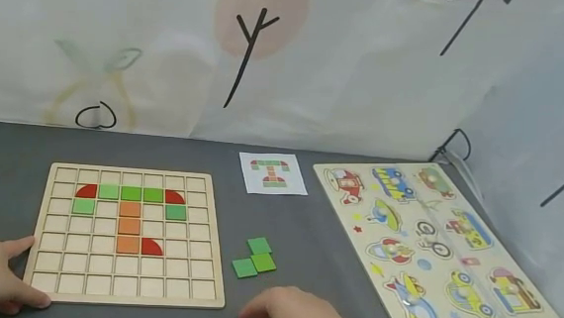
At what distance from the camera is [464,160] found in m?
0.850

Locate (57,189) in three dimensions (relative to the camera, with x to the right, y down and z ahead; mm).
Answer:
(-289, 43, 556)

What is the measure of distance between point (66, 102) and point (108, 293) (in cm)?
31.8

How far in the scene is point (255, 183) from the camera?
2.212 feet

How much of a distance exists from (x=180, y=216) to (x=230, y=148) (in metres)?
0.174

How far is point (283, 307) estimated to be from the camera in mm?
433

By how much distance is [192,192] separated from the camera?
62.3 cm

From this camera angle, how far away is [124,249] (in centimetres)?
52.4

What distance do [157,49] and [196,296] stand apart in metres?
0.348

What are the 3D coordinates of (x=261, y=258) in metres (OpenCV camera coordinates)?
(-0.025, 0.136, 0.574)

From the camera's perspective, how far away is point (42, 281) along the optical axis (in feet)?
1.498

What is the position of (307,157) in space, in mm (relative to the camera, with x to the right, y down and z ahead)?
(37, -2, 752)

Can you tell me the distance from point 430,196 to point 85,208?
1.669ft

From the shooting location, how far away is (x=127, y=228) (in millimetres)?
546

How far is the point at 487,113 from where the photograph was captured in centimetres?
80.0

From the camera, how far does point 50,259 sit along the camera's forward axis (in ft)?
1.581

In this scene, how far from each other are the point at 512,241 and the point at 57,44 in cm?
69.3
